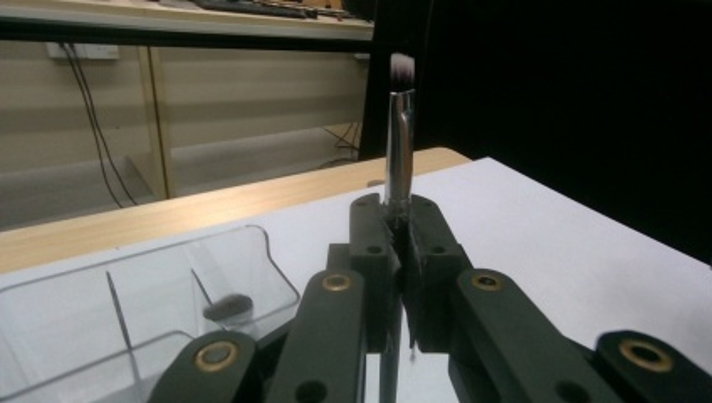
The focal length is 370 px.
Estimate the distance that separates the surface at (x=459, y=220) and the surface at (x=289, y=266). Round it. About 24 cm.
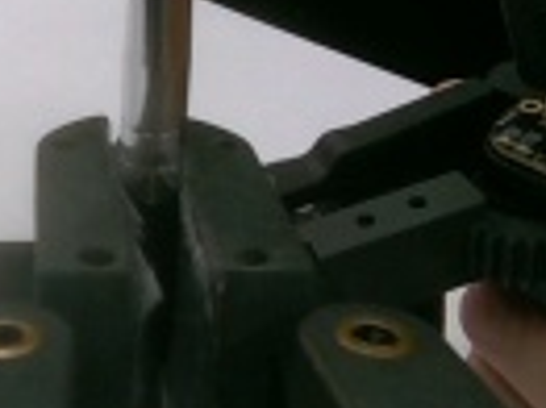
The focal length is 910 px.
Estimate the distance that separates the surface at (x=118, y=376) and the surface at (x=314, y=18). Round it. About 103 cm.
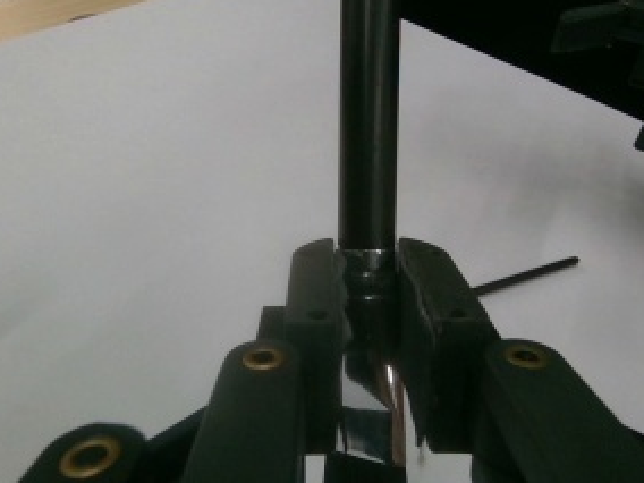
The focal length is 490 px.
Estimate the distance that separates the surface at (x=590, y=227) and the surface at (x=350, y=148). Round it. About 33 cm.
